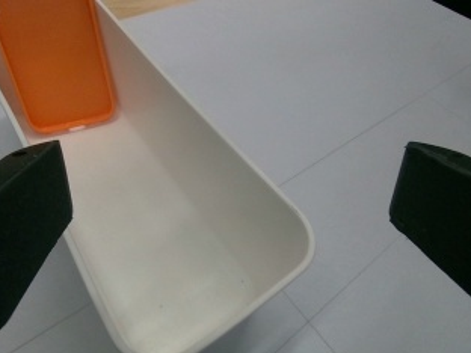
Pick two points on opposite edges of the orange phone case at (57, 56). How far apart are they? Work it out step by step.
True size ≈ 7.4 cm
Edge pixels: (8, 68), (102, 47)
Size in pixels = √((102 − 8)² + (68 − 47)²) = 96 px
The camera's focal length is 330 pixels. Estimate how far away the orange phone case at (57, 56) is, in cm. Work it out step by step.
Depth = focal length × true size ÷ size in pixels = 330 × 7.4 ÷ 96 = 25.4 cm
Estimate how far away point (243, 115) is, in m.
0.332
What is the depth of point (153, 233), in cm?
24.3
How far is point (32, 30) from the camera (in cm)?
25.1
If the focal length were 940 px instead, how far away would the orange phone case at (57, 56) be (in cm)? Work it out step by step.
Depth = focal length × true size ÷ size in pixels = 940 × 7.4 ÷ 96 = 72.5 cm
